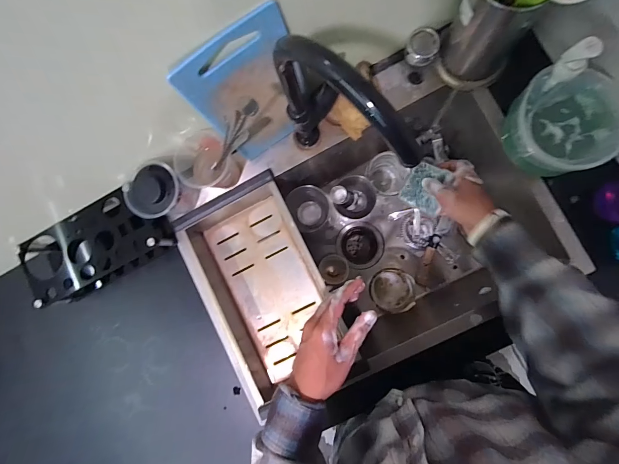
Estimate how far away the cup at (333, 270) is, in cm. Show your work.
Opposite edges: (334, 254), (334, 286)
True size ≈ 7.5 cm
Apparent size = 286 - 254 = 32 px
Focal length ≈ 330 px
Distance = focal length · true size / apparent size = 330 · 7.5 / 32 = 77.3 cm
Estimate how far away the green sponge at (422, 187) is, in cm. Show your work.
Opposite edges: (438, 166), (421, 212)
True size ≈ 8.2 cm
Apparent size = √((438 - 421)² + (212 - 166)²) = 49 px
Distance = focal length · true size / apparent size = 330 · 8.2 / 49 = 55.2 cm
